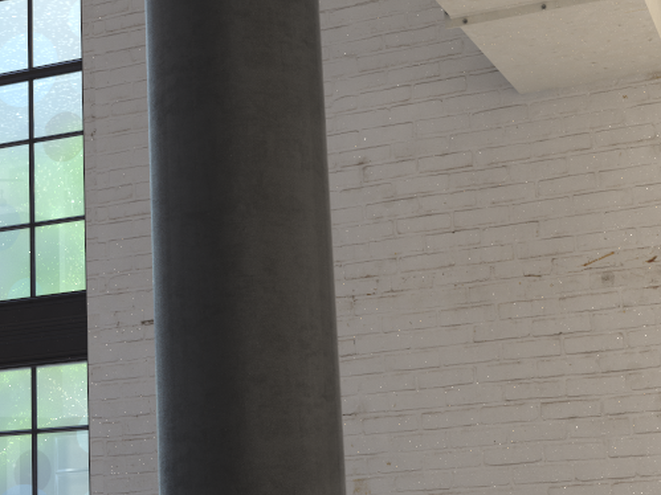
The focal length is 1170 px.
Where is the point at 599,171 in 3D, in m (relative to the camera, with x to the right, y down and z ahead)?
(1.01, -0.29, 4.32)

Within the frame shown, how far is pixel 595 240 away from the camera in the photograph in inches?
169

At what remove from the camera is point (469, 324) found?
4.44 m

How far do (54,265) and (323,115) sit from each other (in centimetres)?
244

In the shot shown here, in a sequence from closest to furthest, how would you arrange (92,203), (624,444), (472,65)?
1. (624,444)
2. (472,65)
3. (92,203)

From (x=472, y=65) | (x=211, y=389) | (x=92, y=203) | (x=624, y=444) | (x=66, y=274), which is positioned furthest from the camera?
(x=66, y=274)

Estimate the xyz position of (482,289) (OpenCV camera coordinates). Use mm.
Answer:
(580, 159, 4440)

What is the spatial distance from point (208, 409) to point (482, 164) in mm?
1758

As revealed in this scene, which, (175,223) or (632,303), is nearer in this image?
(175,223)

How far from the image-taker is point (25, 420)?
5545mm

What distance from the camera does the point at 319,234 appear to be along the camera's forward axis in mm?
3420

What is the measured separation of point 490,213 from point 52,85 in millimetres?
2415

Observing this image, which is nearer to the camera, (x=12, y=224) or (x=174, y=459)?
(x=174, y=459)

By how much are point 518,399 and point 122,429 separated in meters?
1.69

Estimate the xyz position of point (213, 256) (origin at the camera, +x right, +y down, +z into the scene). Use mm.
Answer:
(-318, 24, 3284)

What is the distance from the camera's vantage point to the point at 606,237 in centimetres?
428

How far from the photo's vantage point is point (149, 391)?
4945 mm

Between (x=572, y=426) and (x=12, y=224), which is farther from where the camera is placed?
(x=12, y=224)

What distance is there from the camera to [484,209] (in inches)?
176

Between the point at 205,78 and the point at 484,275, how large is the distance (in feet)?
5.03

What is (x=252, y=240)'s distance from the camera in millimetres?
3286

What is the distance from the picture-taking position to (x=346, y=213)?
4.71m

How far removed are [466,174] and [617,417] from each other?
3.60ft
